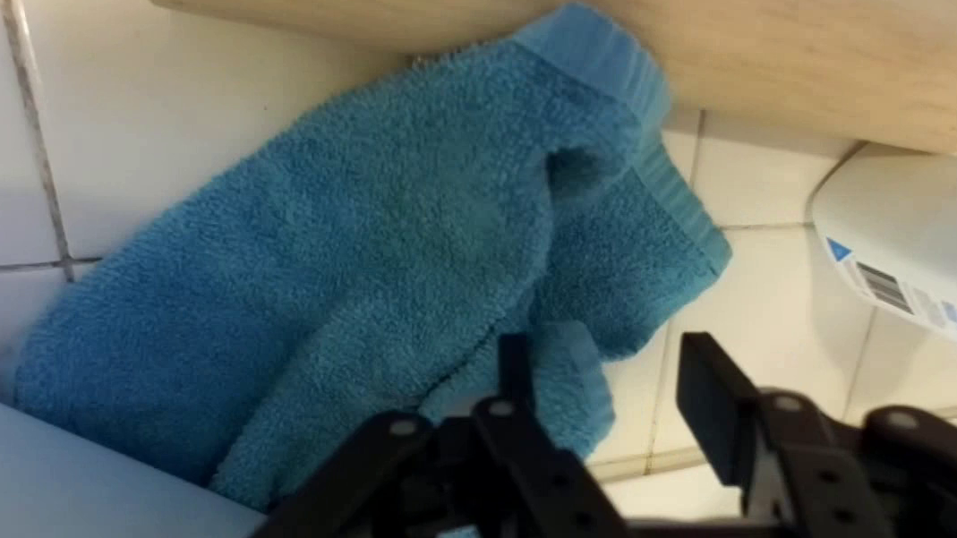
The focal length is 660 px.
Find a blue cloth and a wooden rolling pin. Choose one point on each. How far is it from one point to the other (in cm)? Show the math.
Blue cloth: at (469, 209), depth: about 19.8 cm
Wooden rolling pin: at (891, 55), depth: about 19.4 cm
Gap in the image plane: about 13.2 cm
Depth gap = 19.8 - 19.4 = 0.4 cm
Straight-line distance = sqrt(gap in the image plane^2 + depth gap^2) = sqrt(13.2^2 + 0.4^2) = 13.2 cm
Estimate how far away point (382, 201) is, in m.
0.210
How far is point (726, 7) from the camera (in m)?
0.174
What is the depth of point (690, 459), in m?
0.327
